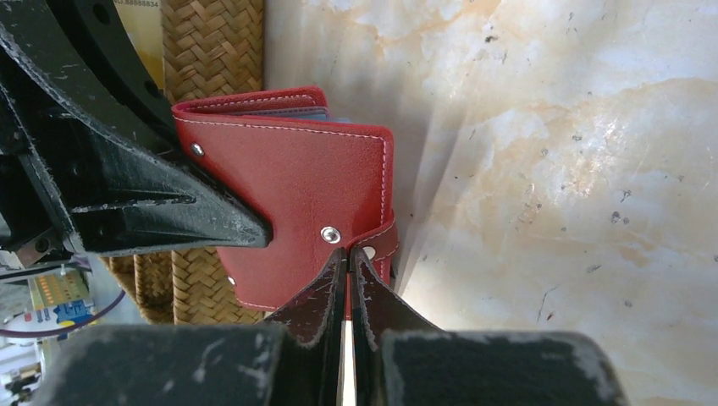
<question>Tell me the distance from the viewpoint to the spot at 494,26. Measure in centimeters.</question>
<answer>around 12.9cm</answer>
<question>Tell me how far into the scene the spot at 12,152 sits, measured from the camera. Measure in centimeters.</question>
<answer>around 12.8cm</answer>
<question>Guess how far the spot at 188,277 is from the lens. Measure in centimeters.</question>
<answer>around 22.2cm</answer>
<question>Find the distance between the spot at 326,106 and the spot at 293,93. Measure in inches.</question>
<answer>around 0.5in</answer>
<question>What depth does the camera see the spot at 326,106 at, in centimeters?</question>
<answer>around 14.2cm</answer>
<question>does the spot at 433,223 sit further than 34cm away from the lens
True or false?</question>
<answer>false</answer>
